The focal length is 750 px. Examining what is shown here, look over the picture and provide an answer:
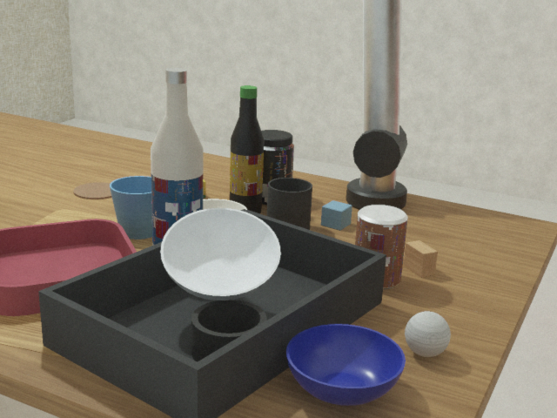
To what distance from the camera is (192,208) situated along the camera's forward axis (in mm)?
1100

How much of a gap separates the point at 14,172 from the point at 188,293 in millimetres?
654

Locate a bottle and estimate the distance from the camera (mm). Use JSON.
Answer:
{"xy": [175, 160], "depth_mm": 1064}

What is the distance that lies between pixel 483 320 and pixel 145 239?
558 mm

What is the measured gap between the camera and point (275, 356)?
87.4cm

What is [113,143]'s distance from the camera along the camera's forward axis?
1.767 metres

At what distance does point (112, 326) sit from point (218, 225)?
0.249 metres

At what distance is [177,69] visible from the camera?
3.479 feet

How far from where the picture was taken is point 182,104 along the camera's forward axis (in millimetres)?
1061

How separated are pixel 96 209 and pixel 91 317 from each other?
54.4 cm

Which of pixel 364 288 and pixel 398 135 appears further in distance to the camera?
pixel 398 135

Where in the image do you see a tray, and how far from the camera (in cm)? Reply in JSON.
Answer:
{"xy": [43, 259], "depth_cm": 115.4}

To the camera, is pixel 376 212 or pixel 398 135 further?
pixel 398 135

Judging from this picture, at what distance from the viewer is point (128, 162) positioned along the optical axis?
163.5 centimetres

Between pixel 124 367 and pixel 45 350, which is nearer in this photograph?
pixel 124 367

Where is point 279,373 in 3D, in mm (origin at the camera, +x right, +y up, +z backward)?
(2, -195, -891)

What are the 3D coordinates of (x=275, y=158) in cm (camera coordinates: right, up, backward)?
(-0.5, 9.3, -137.4)

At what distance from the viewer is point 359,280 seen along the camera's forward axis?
998mm

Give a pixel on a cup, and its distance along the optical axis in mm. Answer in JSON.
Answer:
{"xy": [133, 205], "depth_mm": 1215}

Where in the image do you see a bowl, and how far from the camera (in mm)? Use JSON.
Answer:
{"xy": [345, 363], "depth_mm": 905}

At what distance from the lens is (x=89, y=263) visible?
114.8 centimetres
